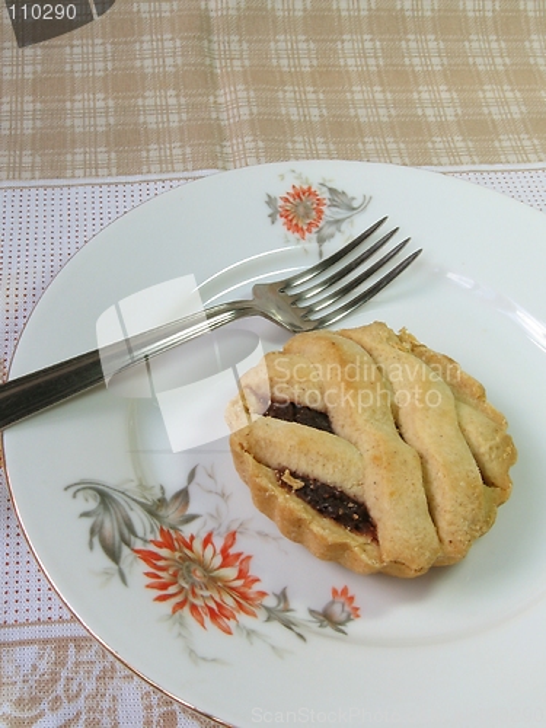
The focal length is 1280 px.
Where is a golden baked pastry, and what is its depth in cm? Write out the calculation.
Position in the image: (372, 450)
Edges: (240, 389), (497, 505)
Span in the image = √((497 − 240)² + (505 − 389)²) = 282 px
Actual span ≈ 8.0 cm
Distance = focal length × actual span / span in the image = 1280 × 8.0 / 282 = 36.3 cm
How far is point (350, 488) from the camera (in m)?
0.357
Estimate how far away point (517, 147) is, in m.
0.523
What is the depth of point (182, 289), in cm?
42.2
